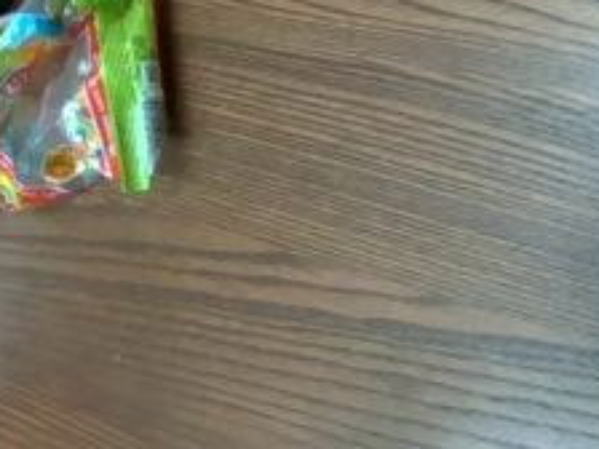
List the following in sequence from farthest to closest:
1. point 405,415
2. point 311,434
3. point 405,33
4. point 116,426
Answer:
point 116,426 > point 311,434 > point 405,415 > point 405,33

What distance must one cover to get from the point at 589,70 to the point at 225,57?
168mm

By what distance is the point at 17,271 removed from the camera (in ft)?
1.626

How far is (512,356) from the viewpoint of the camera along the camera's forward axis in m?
0.358

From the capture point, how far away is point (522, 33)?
334mm

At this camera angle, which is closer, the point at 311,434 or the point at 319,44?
the point at 319,44

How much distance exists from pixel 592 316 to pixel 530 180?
2.32 inches

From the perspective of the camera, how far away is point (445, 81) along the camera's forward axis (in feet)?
1.160

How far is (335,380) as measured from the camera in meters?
0.403

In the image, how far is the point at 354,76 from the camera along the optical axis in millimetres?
374

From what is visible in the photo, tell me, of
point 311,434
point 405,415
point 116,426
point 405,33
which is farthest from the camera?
point 116,426

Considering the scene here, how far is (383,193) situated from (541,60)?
89mm

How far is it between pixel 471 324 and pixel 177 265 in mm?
153

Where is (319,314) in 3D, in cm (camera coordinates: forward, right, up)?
(40.2, 1.0, -4.0)

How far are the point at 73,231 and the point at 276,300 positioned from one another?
0.418ft

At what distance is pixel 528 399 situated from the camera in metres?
0.358

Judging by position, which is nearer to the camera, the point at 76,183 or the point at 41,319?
the point at 76,183

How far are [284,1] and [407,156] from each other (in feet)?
0.296

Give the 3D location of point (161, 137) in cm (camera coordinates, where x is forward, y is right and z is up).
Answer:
(40.7, -6.3, 4.1)

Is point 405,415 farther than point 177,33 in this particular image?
No

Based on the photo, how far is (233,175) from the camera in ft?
1.357

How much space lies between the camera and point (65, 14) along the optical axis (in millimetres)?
393

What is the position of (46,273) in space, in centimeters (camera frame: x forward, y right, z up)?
(48.4, -13.5, -2.6)
